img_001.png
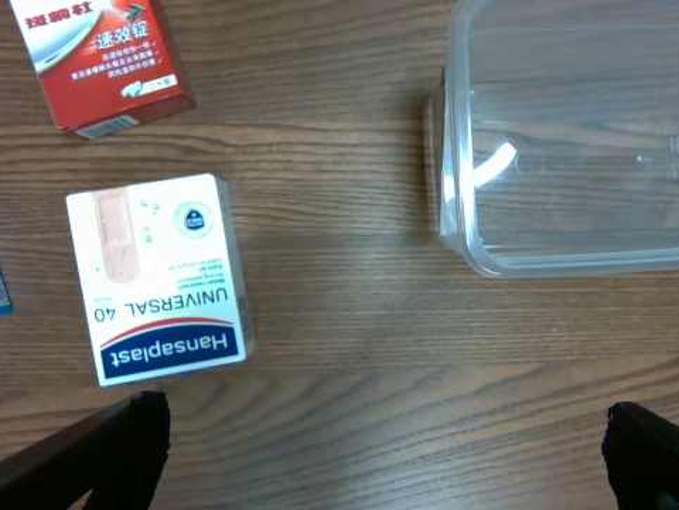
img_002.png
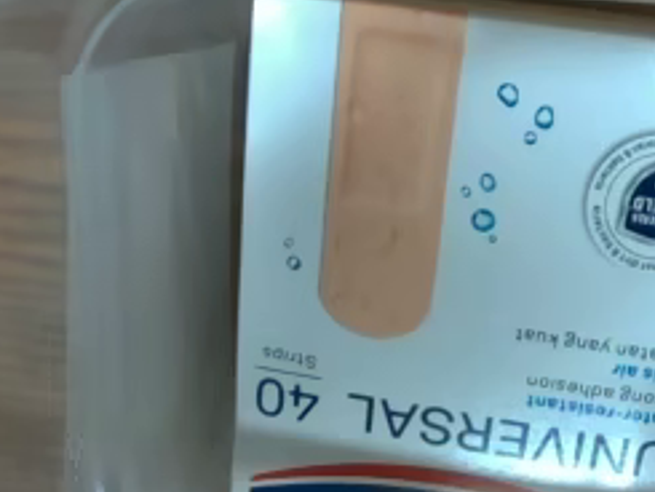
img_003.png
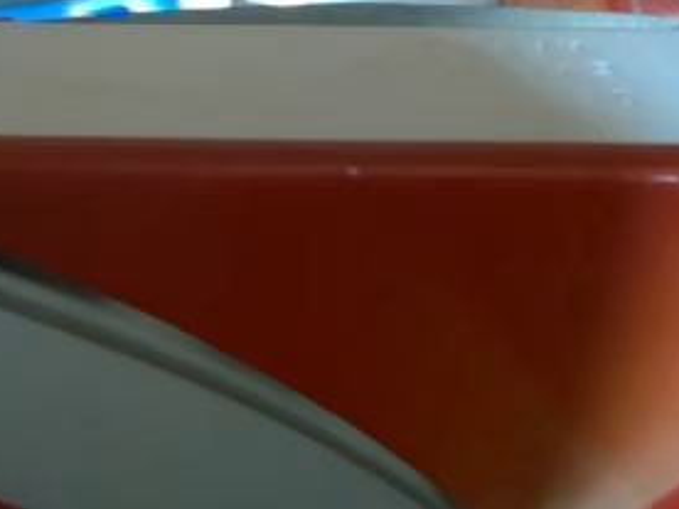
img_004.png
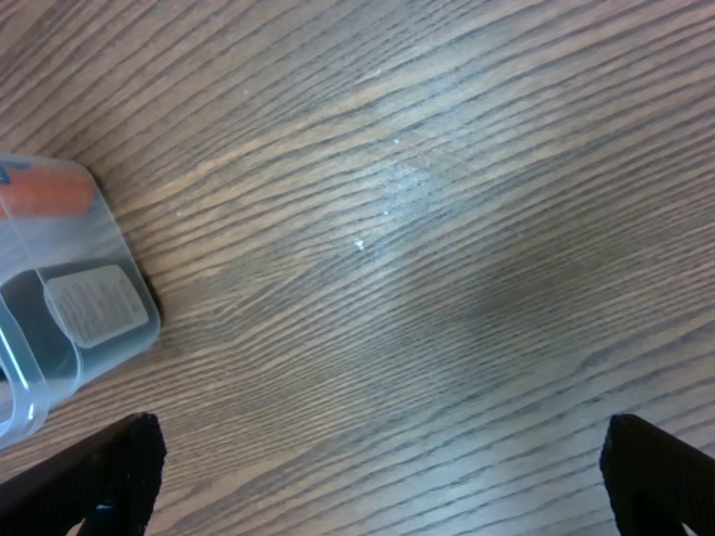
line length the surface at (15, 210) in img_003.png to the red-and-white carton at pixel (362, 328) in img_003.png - 0.02 m
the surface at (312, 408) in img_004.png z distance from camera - 0.27 m
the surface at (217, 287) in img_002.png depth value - 0.19 m
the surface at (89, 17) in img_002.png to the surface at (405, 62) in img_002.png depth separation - 0.05 m
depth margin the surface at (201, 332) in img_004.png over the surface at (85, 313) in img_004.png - 0.05 m
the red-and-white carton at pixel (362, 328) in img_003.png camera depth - 0.05 m
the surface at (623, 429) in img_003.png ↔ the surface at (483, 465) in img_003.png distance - 0.01 m
